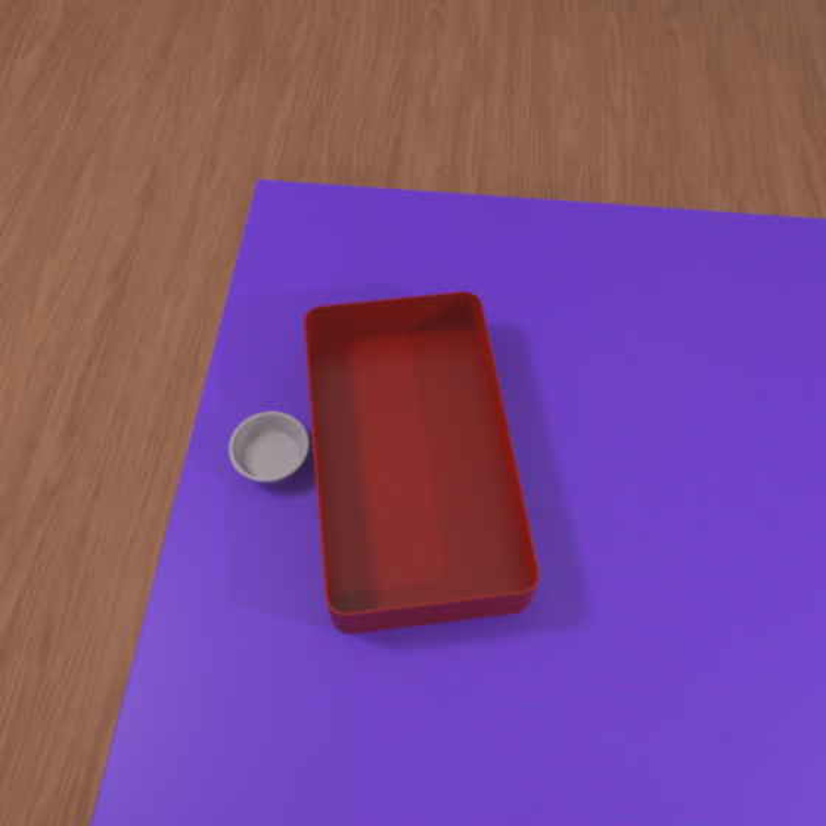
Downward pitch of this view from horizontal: 59 degrees
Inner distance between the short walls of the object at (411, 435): 352 mm
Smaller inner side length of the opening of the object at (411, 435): 196 mm
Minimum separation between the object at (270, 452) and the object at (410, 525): 7 mm
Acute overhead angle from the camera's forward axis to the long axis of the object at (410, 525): 7 degrees
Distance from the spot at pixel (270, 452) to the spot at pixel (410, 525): 173 mm
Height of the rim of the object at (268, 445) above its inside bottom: 22 mm
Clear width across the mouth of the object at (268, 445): 76 mm
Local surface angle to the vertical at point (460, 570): 90 degrees
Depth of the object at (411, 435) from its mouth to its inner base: 58 mm
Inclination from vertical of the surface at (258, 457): 90 degrees
